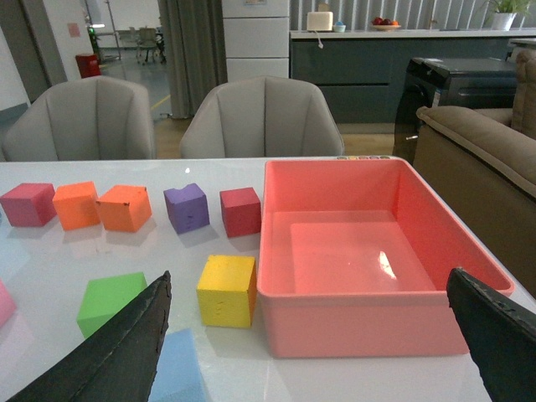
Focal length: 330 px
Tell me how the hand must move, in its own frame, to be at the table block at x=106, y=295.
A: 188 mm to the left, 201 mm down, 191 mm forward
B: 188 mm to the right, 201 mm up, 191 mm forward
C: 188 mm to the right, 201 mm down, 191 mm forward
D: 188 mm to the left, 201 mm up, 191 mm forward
A

